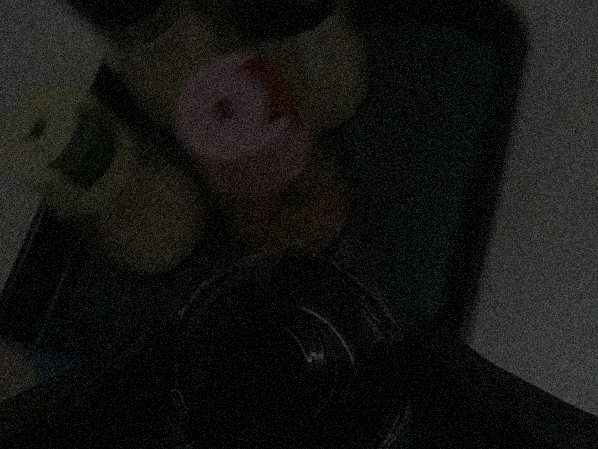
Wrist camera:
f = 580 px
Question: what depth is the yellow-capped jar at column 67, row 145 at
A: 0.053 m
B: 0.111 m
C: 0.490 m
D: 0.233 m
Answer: D: 0.233 m

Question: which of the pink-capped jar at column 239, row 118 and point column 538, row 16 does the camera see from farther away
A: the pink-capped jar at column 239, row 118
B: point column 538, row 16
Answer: B: point column 538, row 16

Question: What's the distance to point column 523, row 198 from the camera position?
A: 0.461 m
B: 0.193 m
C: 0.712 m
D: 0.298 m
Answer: D: 0.298 m

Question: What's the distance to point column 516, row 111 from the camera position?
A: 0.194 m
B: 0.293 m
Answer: B: 0.293 m

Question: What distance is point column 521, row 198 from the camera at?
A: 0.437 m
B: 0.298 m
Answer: B: 0.298 m

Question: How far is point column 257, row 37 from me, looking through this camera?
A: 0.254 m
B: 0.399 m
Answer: A: 0.254 m

